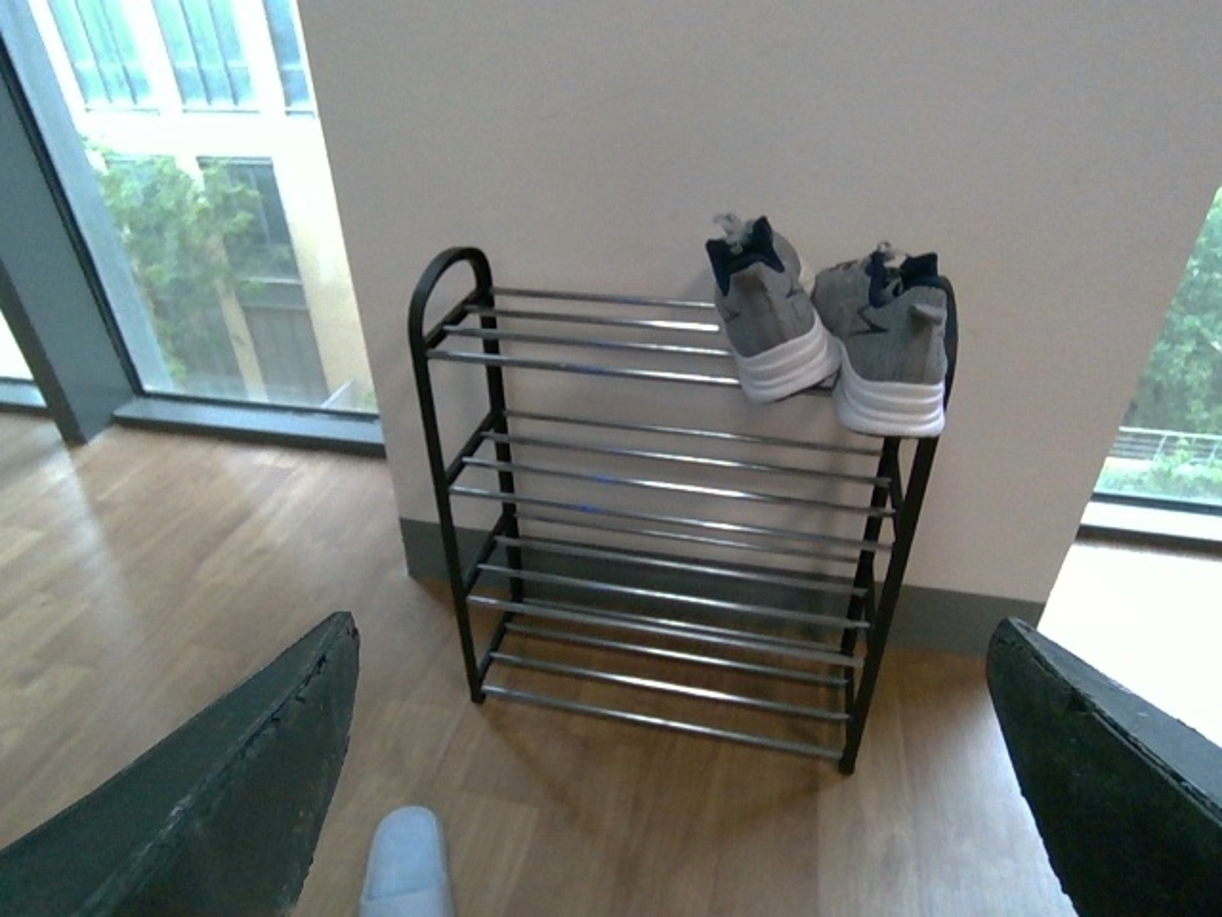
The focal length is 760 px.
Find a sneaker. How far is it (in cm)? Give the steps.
Pixel: (787, 354)
Edges: (740, 219), (796, 390)
Size in pixels = sqrt((796 - 740)^2 + (390 - 219)^2) = 180 px
Physical size: about 13.9 cm
Depth = focal length * physical size / size in pixels = 760 * 13.9 / 180 = 58.7 cm
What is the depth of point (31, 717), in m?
0.968
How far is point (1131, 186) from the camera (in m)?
0.659
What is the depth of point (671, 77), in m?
0.689
